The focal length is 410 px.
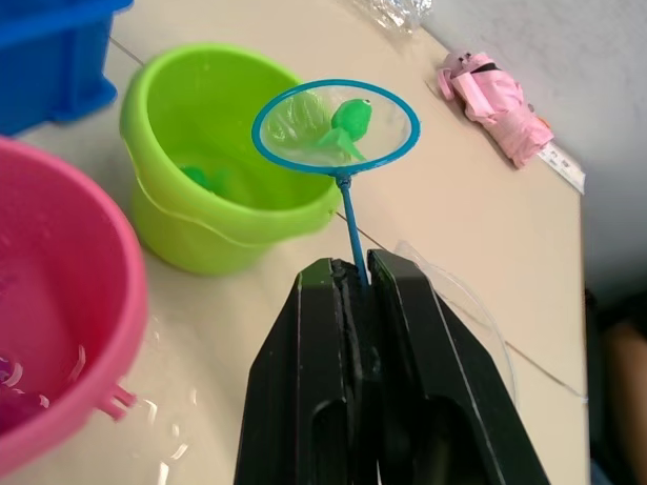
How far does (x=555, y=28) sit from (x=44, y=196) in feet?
2.159

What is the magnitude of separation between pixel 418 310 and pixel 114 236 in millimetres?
127

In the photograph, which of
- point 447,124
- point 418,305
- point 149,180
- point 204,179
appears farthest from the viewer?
point 447,124

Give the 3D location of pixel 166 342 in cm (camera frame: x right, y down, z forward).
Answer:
(-8.3, 5.3, 22.0)

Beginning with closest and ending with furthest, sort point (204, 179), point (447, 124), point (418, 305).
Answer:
point (418, 305) < point (204, 179) < point (447, 124)

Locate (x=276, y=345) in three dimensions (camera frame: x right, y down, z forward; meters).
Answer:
(-0.008, 0.016, 0.066)

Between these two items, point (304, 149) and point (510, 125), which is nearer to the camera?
point (304, 149)

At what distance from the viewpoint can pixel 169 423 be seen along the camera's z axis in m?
0.206

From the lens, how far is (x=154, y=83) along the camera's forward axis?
191mm

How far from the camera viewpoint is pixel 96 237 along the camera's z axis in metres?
0.159

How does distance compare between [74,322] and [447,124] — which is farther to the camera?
[447,124]

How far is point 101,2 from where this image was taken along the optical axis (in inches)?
8.01

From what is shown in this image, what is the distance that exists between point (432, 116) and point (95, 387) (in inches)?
17.60

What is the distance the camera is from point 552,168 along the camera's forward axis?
1.940 feet

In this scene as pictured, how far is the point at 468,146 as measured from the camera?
1.600ft

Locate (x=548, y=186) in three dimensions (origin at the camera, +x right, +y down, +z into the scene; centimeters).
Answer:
(31.1, -7.7, 55.8)

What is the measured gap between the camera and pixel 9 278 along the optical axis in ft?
0.611

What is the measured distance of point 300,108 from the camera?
0.187 m

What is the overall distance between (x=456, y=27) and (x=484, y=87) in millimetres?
168

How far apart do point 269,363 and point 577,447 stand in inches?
15.10

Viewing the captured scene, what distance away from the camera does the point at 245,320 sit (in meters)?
0.246

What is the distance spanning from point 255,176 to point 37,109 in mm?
127
